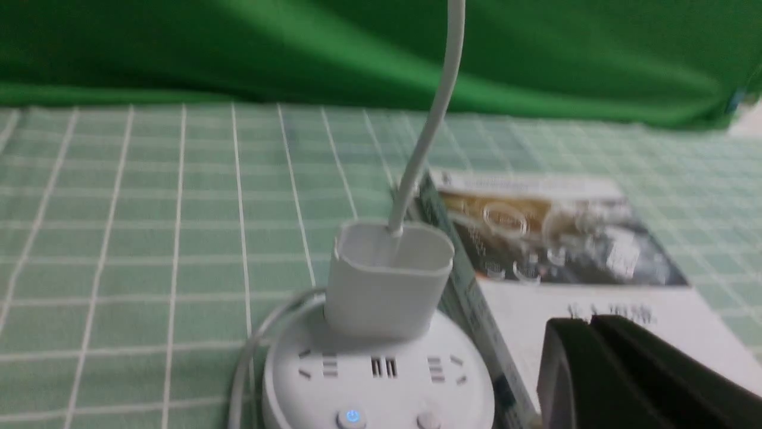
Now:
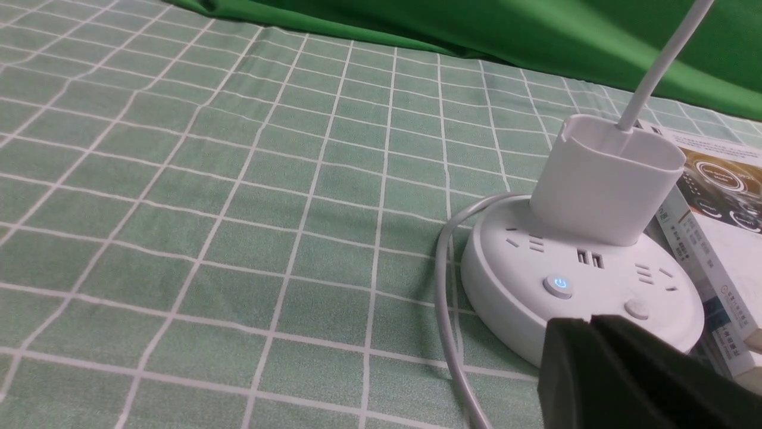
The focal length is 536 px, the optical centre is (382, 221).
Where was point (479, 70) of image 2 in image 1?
[278, 117]
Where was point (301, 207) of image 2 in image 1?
[72, 373]
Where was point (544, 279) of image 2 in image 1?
[336, 415]
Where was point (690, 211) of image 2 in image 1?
[476, 278]
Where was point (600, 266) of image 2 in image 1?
[394, 373]
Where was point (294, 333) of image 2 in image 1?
out of view
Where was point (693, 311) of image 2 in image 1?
[483, 400]
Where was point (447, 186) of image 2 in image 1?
[247, 290]
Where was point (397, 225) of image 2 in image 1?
[190, 364]
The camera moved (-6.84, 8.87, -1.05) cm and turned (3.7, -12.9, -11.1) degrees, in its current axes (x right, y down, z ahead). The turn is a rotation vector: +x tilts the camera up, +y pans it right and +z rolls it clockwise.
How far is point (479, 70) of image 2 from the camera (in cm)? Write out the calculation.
Match in image 1: (278, 117)
Lens distortion: small
Without the rotation = (278, 117) rotated by (-3.7, 12.9, 11.1) degrees = (418, 148)
Disparity in y = 148 − 70 = 78 px
Pixels from centre = 148 − 221 = -73 px
Depth = (focal length × move down − pixels from centre × move ahead) ÷ disparity = (536 × 8.87 − (-73) × (-1.05)) ÷ 78 = (4754.32 − 76.65) ÷ 78 = 4677.67 ÷ 78 = 60.0 cm
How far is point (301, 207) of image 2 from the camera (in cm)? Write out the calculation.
Match in image 1: (72, 373)
Lens distortion: small
Without the rotation = (72, 373) rotated by (-3.7, 12.9, 11.1) degrees = (189, 347)
Disparity in y = 347 − 207 = 140 px
Pixels from centre = 347 − 221 = 126 px
Depth = (focal length × move down − pixels from centre × move ahead) ÷ disparity = (536 × 8.87 − 126 × (-1.05)) ÷ 140 = (4754.32 − (-132.3)) ÷ 140 = 4886.62 ÷ 140 = 34.9 cm
